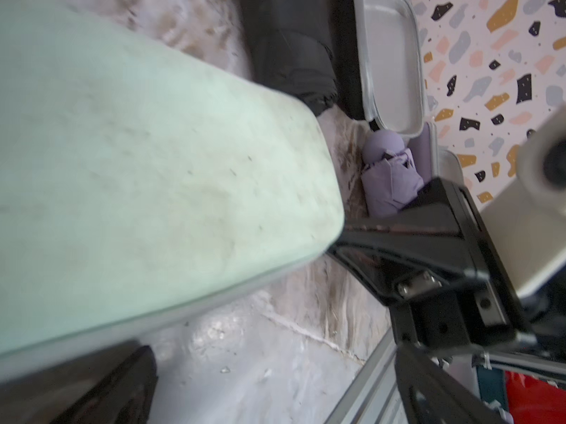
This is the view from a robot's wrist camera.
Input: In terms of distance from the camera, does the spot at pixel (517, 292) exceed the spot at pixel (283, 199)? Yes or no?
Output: yes
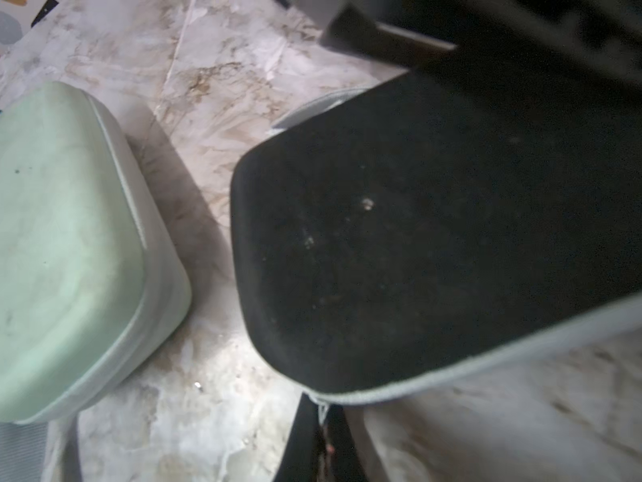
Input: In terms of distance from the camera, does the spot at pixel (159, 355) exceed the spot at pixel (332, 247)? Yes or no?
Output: yes
